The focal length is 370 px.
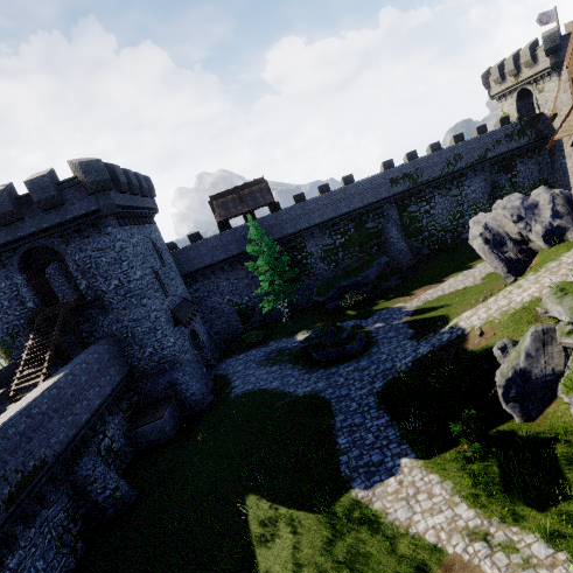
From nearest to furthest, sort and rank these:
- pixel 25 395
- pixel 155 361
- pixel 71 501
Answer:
pixel 71 501 → pixel 25 395 → pixel 155 361

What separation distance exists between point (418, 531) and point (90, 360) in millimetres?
18637

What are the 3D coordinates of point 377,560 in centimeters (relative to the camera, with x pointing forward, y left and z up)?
(1117, -282, -840)

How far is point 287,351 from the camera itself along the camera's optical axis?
29.3 metres

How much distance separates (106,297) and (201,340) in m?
9.55

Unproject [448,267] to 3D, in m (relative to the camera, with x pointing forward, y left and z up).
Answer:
(33.71, -15.22, 1.74)

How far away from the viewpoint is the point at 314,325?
32.6 metres

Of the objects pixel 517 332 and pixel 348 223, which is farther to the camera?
pixel 348 223

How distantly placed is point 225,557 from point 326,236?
100 feet

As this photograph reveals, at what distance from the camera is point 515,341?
45.4ft

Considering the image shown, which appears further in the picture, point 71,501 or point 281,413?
point 281,413

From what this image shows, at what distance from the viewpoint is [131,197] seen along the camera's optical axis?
2807 centimetres

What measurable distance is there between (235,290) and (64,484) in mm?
24627

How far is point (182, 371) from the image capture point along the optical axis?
25.9 m

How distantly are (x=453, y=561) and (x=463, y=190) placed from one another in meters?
37.7

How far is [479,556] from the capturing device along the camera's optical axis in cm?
963

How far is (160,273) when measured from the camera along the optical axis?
29.3m

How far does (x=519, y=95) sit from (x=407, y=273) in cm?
2574

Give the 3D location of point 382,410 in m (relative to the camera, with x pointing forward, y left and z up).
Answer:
(17.21, -4.56, -5.82)

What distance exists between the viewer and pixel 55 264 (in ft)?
104

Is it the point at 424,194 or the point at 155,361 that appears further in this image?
the point at 424,194

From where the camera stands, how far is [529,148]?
1541 inches

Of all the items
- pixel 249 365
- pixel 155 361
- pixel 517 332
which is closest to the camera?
pixel 517 332
